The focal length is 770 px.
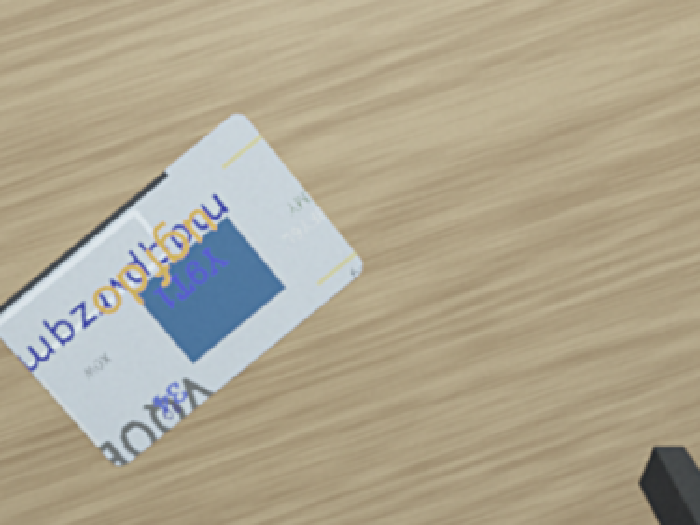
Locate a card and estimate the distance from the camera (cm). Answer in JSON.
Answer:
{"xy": [176, 290], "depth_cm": 19.9}

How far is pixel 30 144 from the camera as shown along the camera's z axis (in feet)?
0.617

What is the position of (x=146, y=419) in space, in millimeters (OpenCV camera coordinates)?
(-54, 42, 203)

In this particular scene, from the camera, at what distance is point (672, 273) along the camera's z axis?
0.224 m

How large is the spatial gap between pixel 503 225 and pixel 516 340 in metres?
0.032

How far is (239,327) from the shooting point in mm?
204

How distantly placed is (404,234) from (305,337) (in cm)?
3.8

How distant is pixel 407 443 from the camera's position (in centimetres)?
21.8

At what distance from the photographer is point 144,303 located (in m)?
0.198

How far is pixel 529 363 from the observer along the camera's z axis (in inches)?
8.67

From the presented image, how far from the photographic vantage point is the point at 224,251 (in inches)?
7.88

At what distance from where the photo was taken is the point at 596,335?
8.75 inches

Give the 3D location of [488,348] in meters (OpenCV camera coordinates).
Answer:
(0.037, 0.023, 0.217)
